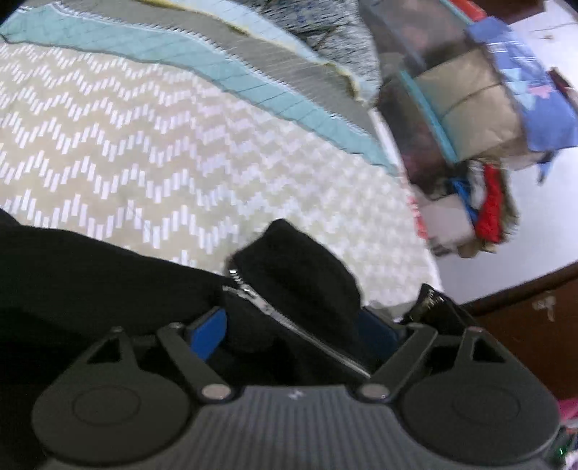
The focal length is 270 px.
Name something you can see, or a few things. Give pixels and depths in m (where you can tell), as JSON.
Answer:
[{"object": "black pants", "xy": [90, 282], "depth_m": 0.113}, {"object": "silver zipper", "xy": [267, 307]}, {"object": "chevron bedspread", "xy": [152, 145], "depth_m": 0.184}]

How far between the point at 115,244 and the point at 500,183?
0.798 metres

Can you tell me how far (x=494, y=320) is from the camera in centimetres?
118.1

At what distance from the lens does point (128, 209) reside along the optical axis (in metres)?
0.156

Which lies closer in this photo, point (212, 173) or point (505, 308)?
point (212, 173)

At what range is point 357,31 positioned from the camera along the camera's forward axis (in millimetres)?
542

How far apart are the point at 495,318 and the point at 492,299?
12.0 cm

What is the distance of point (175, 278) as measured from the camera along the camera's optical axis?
0.512 ft

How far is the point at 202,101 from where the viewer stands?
0.236 meters

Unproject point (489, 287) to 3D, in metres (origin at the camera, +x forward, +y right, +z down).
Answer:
(1.288, 1.145, 0.230)

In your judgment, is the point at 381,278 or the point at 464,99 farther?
the point at 464,99

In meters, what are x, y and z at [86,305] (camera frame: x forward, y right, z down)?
(0.106, -0.109, 0.029)

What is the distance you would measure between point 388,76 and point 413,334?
0.937 metres

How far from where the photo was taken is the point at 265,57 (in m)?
0.360

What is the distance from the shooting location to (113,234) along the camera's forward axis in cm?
14.3

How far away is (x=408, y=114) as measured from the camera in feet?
2.289

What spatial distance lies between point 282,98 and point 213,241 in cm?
27.2

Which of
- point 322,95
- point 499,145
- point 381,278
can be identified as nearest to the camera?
point 381,278
